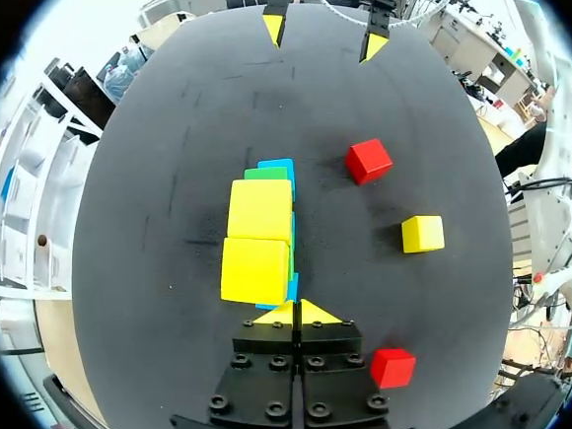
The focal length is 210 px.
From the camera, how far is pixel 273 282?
0.09m

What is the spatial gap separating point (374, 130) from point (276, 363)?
0.24 meters

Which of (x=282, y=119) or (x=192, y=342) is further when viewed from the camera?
(x=282, y=119)

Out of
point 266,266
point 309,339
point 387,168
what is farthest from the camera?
point 387,168

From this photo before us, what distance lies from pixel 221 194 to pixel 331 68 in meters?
0.24

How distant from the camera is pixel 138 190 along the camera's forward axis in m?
0.21

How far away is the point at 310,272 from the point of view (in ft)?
0.58

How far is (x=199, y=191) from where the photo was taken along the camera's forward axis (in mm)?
202

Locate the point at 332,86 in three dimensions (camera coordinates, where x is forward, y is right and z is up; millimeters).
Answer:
(235, 60, 173)

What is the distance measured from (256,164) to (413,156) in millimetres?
179

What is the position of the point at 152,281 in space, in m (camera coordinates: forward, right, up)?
(0.179, -0.143, -0.069)

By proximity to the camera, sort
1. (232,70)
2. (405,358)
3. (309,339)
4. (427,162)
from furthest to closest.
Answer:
(232,70)
(427,162)
(405,358)
(309,339)

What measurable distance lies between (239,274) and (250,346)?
0.03 metres

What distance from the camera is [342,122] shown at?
0.22m

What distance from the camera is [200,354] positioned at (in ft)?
0.52

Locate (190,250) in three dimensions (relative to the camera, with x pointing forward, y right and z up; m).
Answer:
(0.187, -0.094, -0.034)

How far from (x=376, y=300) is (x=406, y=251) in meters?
0.05

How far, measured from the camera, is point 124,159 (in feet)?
0.73

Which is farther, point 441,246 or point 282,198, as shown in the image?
point 441,246

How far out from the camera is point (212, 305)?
6.79 inches

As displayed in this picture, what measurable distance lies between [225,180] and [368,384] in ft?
0.66

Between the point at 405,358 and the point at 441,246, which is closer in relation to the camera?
the point at 405,358

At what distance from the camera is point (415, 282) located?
168 millimetres
